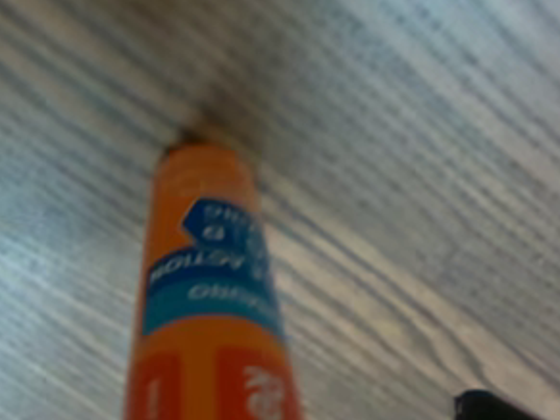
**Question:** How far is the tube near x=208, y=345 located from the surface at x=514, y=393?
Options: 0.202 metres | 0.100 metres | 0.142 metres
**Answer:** 0.142 metres

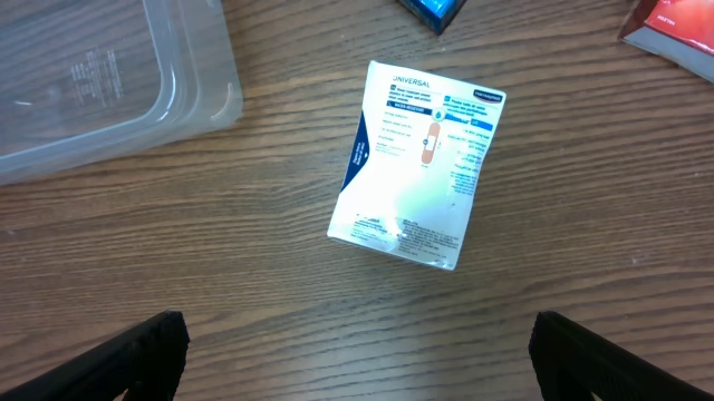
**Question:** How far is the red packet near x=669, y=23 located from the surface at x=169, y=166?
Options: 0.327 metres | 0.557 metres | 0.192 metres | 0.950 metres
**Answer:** 0.327 metres

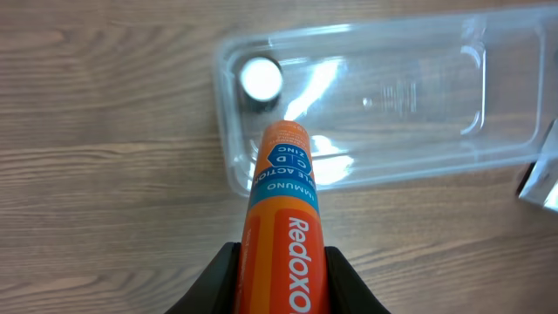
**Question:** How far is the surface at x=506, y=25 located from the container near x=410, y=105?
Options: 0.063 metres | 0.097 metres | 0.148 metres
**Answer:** 0.148 metres

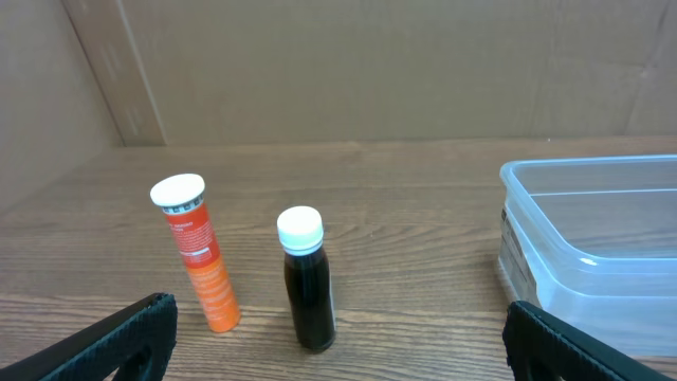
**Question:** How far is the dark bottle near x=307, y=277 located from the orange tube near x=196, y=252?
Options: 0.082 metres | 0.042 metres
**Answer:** 0.082 metres

